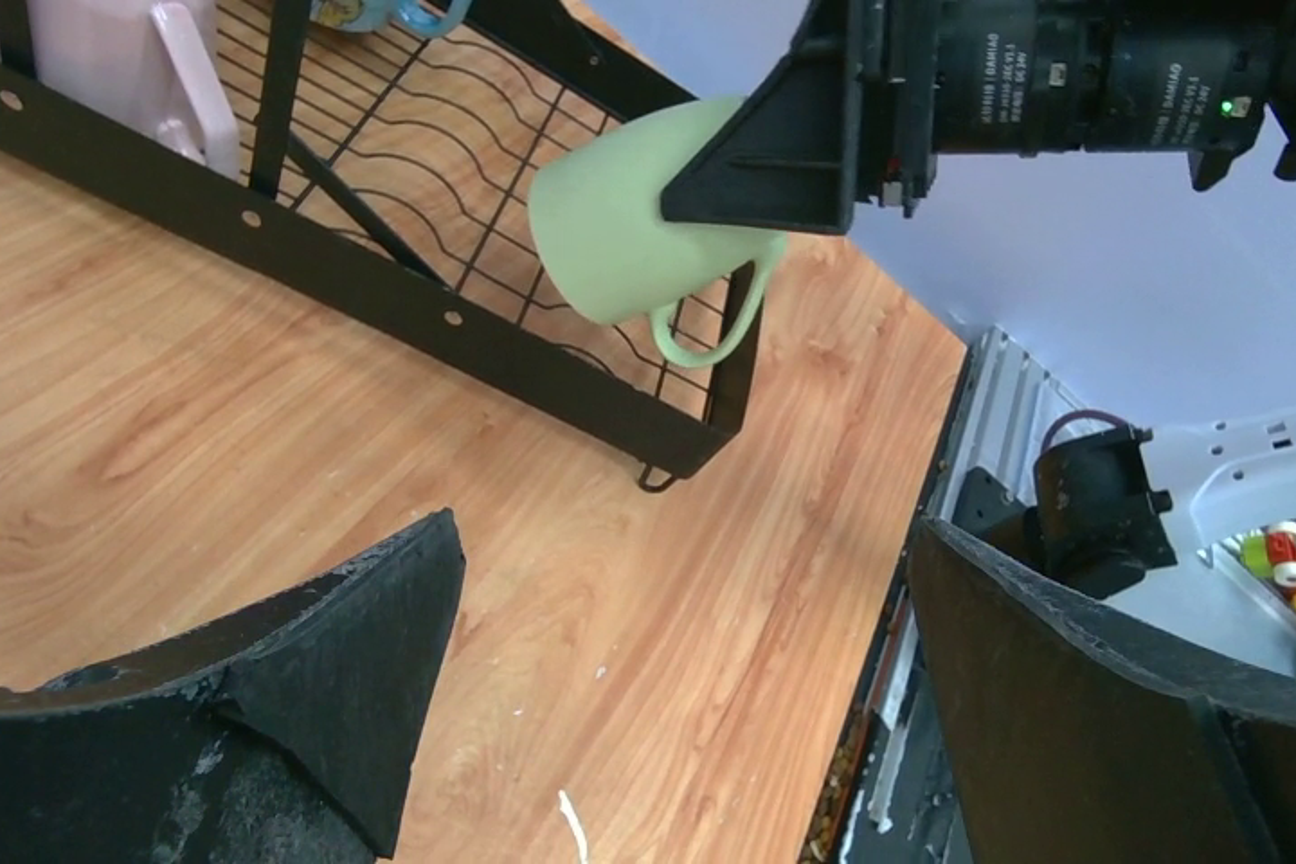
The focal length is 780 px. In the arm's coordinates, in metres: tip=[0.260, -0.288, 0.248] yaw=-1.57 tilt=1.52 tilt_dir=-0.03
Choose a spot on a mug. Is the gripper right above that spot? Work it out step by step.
Mug: at (629, 261)
Spot straight below the gripper: (419, 775)
Gap right in the image ≈ 0.020 m
Gap up in the image ≈ 0.178 m
Image right, in the arm's axes = (cos(yaw), sin(yaw)) = (cos(-1.57), sin(-1.57)) = (0.001, -1.000)
Image up, in the arm's axes = (-sin(yaw), cos(yaw)) = (1.000, 0.001)
Move = gap right × image right + gap up × image up = 0.020 × (0.001, -1.000) + 0.178 × (1.000, 0.001) = (0.178, -0.020) m
Target = tip + move = (0.260, -0.288) + (0.178, -0.020) = (0.438, -0.308) m
Distance to move = √(0.178² + (-0.020)²) = 0.179 m
Lined up (within 0.02 m)? 0.179 ≥ 0.02, so no
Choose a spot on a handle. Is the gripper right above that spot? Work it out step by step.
Handle: at (177, 49)
Spot straight below the gripper: (419, 775)
Gap right in the image ≈ -0.169 m
Gap up in the image ≈ 0.236 m
Image right, in the arm's axes = (cos(yaw), sin(yaw)) = (cos(-1.57), sin(-1.57)) = (0.001, -1.000)
Image up, in the arm's axes = (-sin(yaw), cos(yaw)) = (1.000, 0.001)
Move = gap right × image right + gap up × image up = -0.169 × (0.001, -1.000) + 0.236 × (1.000, 0.001) = (0.236, 0.169) m
Target = tip + move = (0.260, -0.288) + (0.236, 0.169) = (0.496, -0.119) m
Distance to move = √(0.236² + 0.169²) = 0.290 m
Lined up (within 0.02 m)? 0.290 ≥ 0.02, so no
